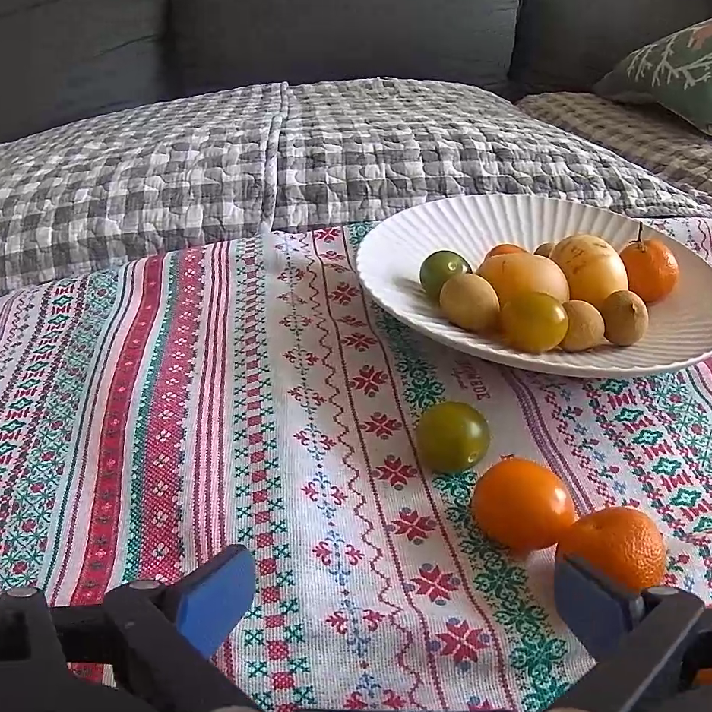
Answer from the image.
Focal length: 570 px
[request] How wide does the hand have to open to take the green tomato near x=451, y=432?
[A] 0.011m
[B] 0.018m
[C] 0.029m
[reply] [C] 0.029m
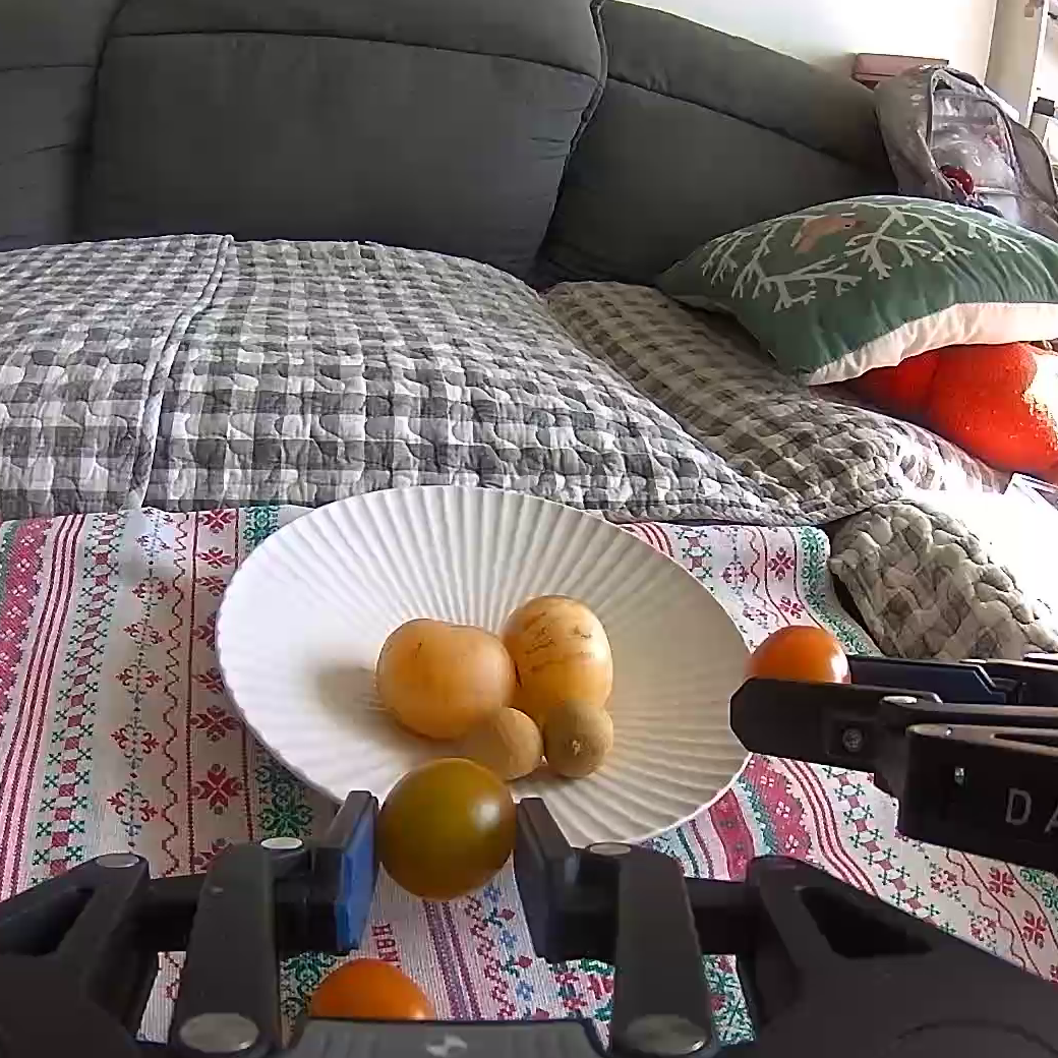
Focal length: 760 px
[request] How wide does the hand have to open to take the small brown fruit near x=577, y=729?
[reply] 0.024m
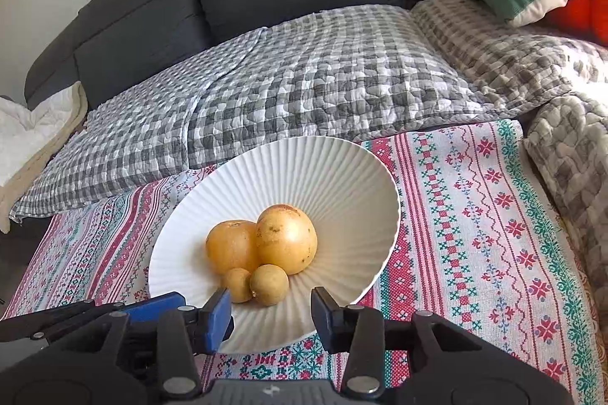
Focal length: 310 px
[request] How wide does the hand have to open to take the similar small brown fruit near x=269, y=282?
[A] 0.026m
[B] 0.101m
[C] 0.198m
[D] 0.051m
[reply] [A] 0.026m
